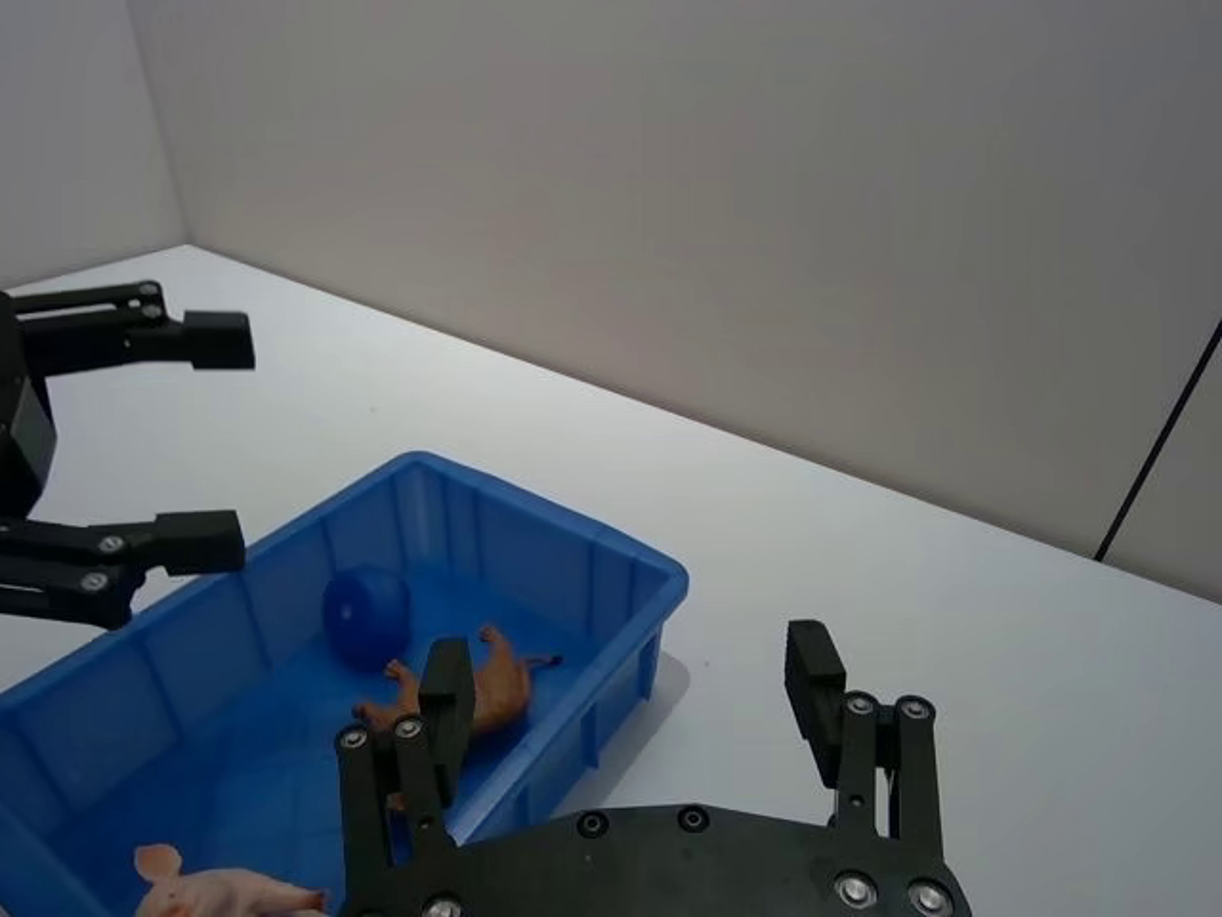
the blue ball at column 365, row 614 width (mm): 42
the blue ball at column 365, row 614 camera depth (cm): 36
